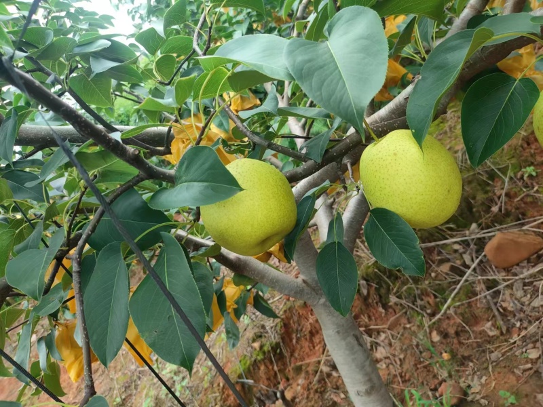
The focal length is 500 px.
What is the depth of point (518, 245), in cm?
91.1
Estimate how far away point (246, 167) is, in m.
0.407
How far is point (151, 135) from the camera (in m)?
0.616
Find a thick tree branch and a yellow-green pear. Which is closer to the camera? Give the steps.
Thick tree branch: pixel (254, 270), depth: about 60.8 cm
Yellow-green pear: pixel (411, 178), depth: about 39.2 cm
Compare the depths: 39.2 < 60.8
Closer: yellow-green pear
